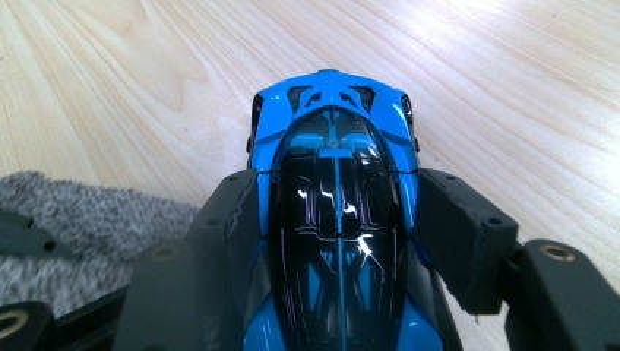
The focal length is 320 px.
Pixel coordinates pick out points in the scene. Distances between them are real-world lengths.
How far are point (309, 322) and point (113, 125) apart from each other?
0.146 m

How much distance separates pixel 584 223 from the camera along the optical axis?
12.7 cm

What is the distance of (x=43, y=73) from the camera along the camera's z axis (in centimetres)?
18.3

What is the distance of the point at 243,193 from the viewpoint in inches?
3.18

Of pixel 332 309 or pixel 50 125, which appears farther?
pixel 50 125

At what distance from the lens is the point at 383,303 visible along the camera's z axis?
7.6 centimetres

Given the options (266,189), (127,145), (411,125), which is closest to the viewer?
(266,189)

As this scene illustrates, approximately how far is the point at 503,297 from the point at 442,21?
0.595 feet

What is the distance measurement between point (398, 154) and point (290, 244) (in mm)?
60

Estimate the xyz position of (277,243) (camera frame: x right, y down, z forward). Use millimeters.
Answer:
(-9, 18, 84)

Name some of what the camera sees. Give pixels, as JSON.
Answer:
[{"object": "car", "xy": [337, 146]}]

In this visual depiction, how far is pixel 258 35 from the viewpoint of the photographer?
19.4 cm

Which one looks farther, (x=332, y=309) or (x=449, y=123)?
(x=449, y=123)

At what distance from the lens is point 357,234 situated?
8.9 cm

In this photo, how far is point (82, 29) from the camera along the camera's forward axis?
203mm

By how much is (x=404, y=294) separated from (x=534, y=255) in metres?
0.030

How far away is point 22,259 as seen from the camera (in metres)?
0.096

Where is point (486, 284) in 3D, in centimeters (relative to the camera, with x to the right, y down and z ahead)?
(3.8, 2.4, 6.8)
